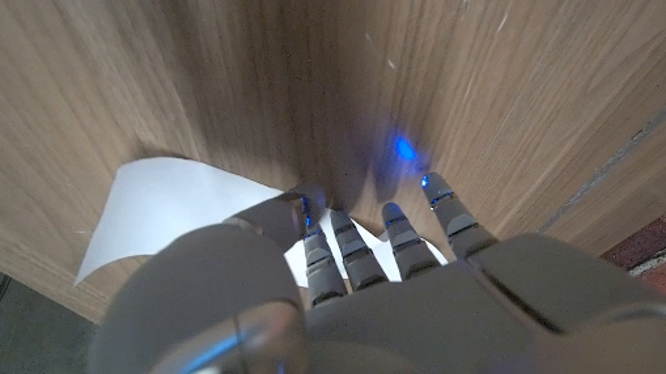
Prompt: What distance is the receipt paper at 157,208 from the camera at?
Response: 0.130 m

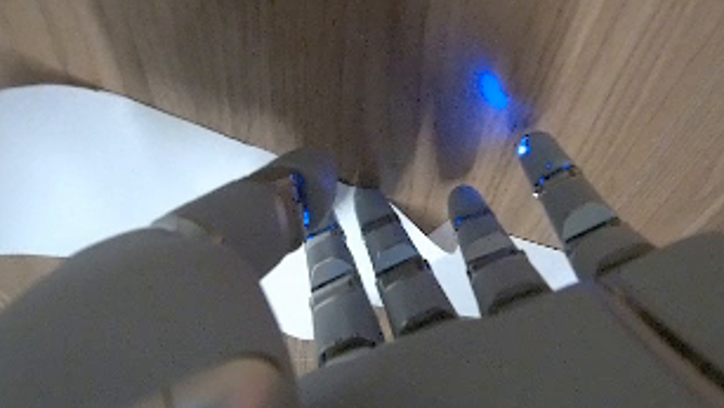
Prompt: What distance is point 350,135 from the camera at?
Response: 0.176 m

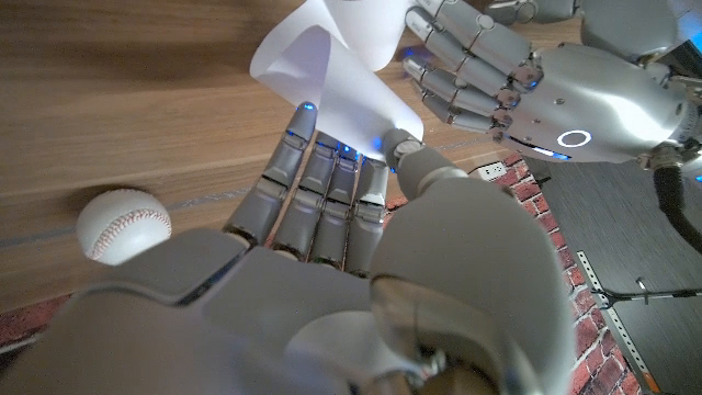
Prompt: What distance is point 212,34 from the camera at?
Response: 0.159 m

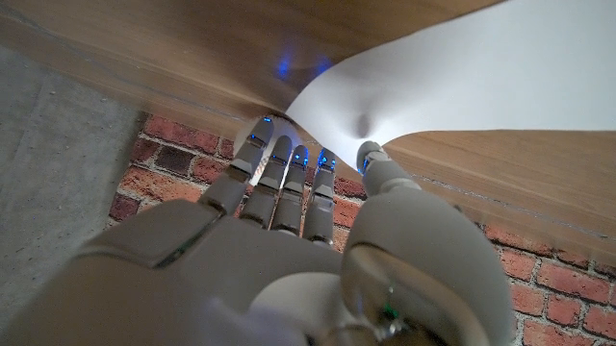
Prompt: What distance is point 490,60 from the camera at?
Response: 0.077 m

